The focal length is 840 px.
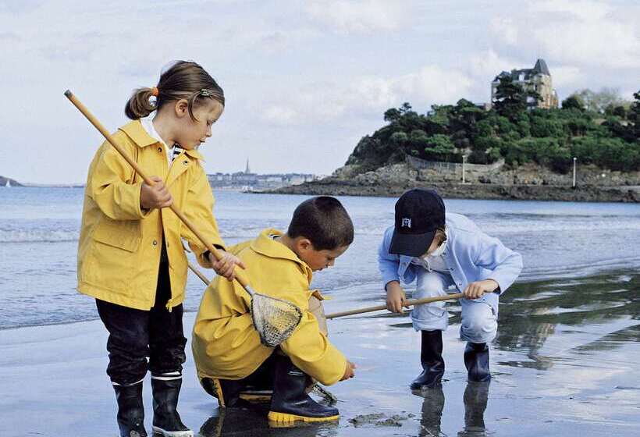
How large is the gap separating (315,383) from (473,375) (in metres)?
0.85

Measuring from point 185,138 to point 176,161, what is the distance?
0.31 feet

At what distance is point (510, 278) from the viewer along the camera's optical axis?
12.5 ft

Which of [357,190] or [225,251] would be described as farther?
[357,190]

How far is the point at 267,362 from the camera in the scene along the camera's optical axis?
3223 mm

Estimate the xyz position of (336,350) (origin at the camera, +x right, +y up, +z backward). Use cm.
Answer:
(6, -49, -308)

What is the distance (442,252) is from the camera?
12.6ft

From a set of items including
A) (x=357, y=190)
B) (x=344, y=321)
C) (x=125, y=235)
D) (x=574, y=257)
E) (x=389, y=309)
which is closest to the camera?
(x=125, y=235)

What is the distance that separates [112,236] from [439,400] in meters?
1.55

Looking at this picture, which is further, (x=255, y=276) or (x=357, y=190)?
(x=357, y=190)

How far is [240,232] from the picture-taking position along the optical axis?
17.2m

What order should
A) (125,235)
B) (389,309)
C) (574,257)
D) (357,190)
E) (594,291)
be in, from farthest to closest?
1. (357,190)
2. (574,257)
3. (594,291)
4. (389,309)
5. (125,235)

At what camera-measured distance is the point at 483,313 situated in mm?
3840

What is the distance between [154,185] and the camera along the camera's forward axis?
2.61 m

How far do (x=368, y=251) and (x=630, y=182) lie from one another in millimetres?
70384

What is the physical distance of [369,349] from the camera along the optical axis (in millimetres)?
4512

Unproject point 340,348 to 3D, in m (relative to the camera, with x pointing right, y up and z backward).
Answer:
(0.11, -0.71, -4.56)

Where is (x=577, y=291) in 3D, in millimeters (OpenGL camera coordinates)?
(2194, -623, -7164)

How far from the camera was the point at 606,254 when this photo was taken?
460 inches

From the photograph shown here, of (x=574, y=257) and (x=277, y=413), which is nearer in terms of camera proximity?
(x=277, y=413)

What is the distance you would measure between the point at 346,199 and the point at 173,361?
181ft

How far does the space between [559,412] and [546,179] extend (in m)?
76.7

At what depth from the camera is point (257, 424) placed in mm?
3082
